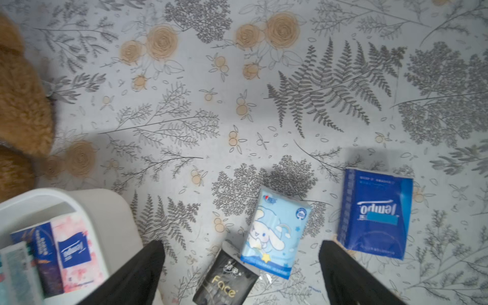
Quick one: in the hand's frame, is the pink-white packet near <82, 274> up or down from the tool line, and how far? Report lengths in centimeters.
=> It's 9.6 centimeters down in the gripper's frame.
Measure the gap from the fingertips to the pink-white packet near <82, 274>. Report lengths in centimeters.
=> The pink-white packet near <82, 274> is 19.6 centimeters away.
